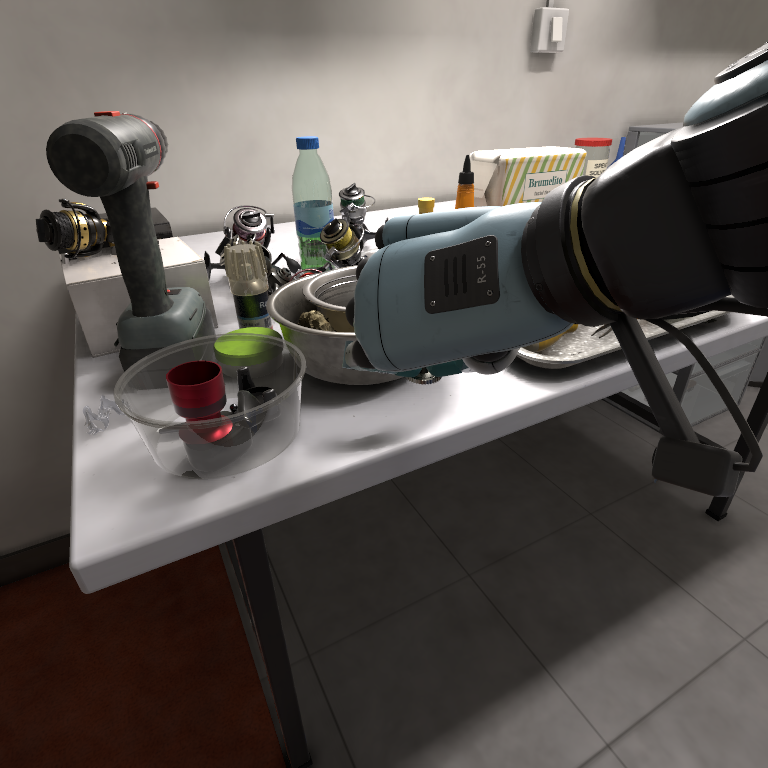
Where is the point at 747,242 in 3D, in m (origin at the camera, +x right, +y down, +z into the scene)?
(0.113, -0.044, 0.153)

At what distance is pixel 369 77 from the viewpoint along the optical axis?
105.3 cm

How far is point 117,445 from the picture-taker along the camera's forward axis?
401 millimetres

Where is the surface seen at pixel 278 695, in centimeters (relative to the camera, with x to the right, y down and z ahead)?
(-15.1, 44.7, 70.5)

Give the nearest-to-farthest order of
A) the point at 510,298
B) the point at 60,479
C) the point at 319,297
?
1. the point at 510,298
2. the point at 319,297
3. the point at 60,479

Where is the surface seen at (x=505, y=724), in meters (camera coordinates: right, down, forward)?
(0.219, 0.613, 0.885)

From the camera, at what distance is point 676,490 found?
1384 mm

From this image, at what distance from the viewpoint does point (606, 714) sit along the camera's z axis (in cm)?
89.5

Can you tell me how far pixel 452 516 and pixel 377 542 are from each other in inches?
8.56

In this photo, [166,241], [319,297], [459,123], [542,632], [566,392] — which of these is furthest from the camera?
[459,123]

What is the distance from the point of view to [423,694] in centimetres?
93.1

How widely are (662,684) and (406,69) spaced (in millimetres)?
1361

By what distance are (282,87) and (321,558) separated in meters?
1.048

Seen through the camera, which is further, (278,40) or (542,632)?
(542,632)

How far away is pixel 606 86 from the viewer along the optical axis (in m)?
1.355

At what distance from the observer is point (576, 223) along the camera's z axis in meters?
0.196

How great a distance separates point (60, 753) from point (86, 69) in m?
1.178

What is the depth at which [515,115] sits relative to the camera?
1.261m

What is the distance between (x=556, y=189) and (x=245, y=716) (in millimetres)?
1031

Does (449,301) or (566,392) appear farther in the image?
(566,392)

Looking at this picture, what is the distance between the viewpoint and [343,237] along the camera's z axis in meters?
0.651

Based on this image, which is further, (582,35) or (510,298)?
(582,35)

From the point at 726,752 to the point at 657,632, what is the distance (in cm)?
21.7
